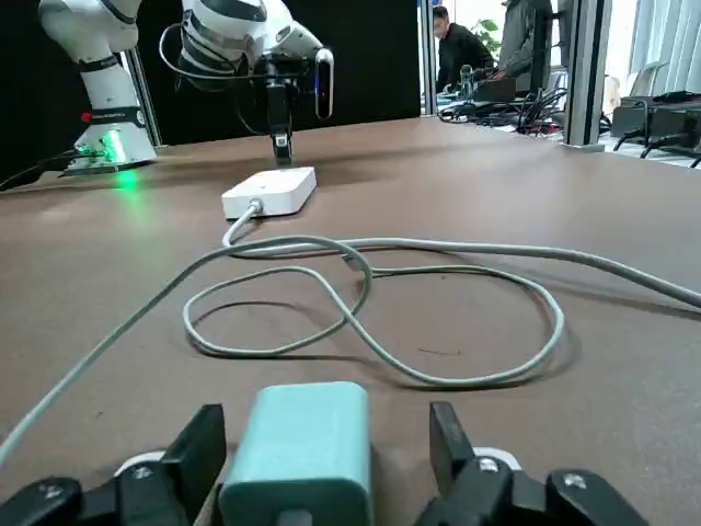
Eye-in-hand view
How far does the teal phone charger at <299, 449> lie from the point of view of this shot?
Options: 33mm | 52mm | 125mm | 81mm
125mm
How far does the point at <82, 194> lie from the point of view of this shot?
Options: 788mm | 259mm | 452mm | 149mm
788mm
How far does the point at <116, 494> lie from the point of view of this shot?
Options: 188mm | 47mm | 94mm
94mm
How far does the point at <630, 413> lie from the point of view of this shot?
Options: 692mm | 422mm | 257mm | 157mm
157mm
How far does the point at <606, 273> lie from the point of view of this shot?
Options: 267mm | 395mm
267mm
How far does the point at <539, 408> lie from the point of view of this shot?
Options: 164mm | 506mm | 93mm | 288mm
164mm
